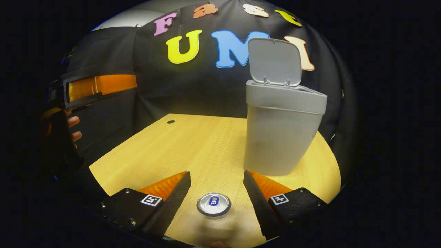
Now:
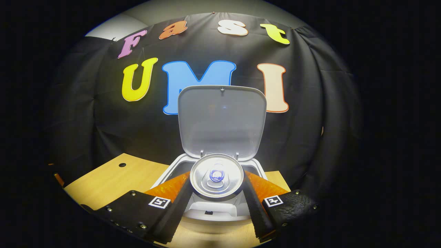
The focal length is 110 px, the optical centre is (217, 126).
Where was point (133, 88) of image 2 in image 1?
[182, 52]
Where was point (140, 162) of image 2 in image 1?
[189, 116]
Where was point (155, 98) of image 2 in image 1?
[203, 59]
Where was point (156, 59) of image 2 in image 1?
[200, 30]
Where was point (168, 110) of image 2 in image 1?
[221, 63]
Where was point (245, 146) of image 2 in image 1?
[292, 76]
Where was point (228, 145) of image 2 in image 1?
[282, 77]
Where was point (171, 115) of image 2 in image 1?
[225, 68]
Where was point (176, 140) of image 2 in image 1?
[228, 90]
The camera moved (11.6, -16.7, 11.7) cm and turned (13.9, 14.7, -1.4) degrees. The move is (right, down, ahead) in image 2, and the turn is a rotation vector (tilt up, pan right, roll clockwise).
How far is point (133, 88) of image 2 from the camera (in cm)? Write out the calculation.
Same point in image 1: (182, 52)
Lens distortion: too large to triangulate
Estimated depth ≈ 47.4 cm
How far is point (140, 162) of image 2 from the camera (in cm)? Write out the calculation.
Same point in image 1: (189, 116)
Lens distortion: too large to triangulate
Estimated depth ≈ 55.8 cm
